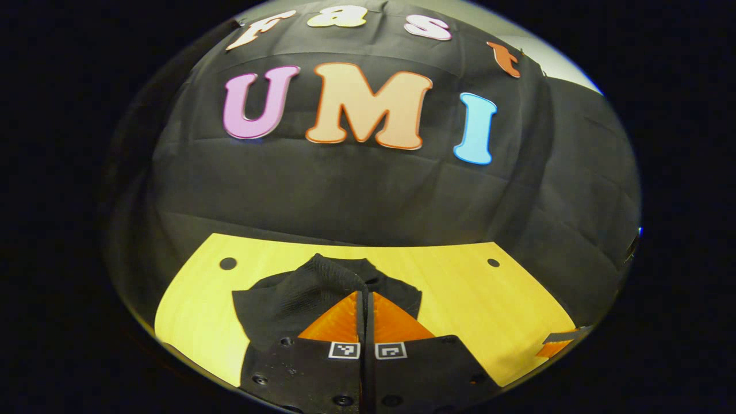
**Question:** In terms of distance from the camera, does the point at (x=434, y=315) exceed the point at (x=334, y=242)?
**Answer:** no

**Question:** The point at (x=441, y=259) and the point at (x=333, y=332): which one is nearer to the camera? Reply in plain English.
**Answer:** Pretty sure it's the point at (x=333, y=332).

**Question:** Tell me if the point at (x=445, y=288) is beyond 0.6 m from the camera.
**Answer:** no

